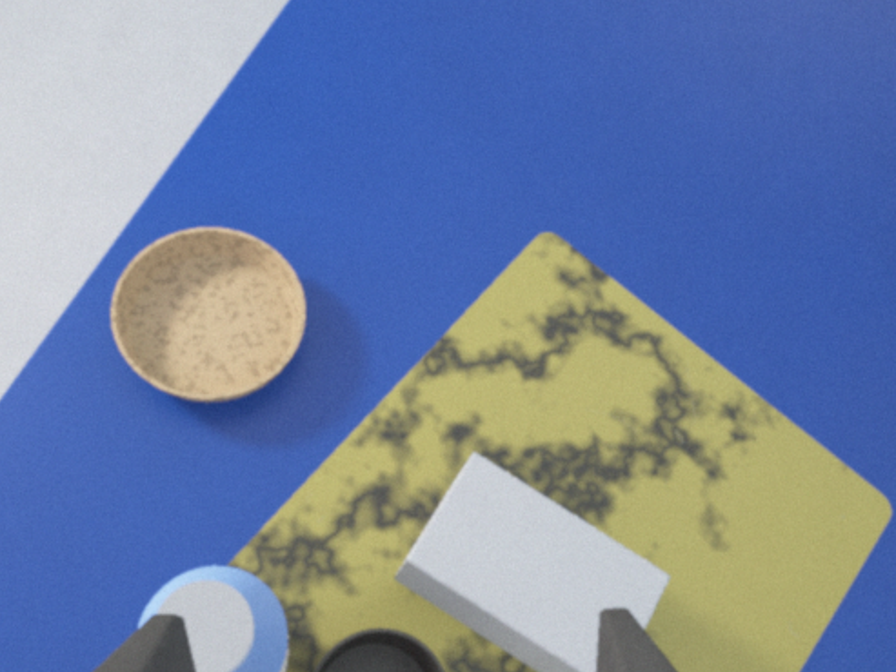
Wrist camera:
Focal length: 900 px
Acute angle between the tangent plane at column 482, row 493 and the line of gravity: 90 degrees
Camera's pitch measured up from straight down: 25 degrees
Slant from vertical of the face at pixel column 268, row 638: 27 degrees
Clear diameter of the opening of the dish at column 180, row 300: 8.4cm
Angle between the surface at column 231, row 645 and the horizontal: 0 degrees
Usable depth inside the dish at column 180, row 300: 1.7cm
